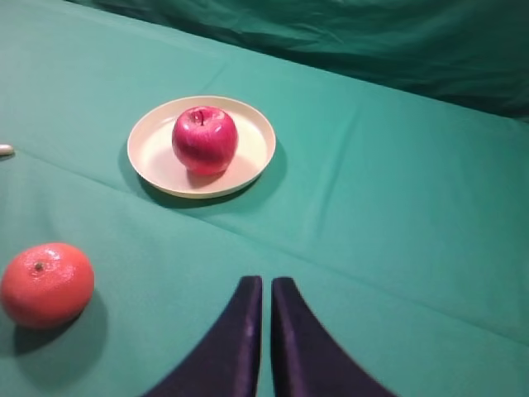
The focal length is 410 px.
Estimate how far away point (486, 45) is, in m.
0.60
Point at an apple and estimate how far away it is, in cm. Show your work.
Location: (204, 131)
Edges: (204, 106), (204, 174)
Span in the image = 174 − 106 = 68 px
Actual span ≈ 7.9 cm
Depth = focal length × actual span ÷ span in the image = 410 × 7.9 ÷ 68 = 47.6 cm
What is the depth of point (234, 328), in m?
0.09
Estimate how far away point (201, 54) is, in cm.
69.2
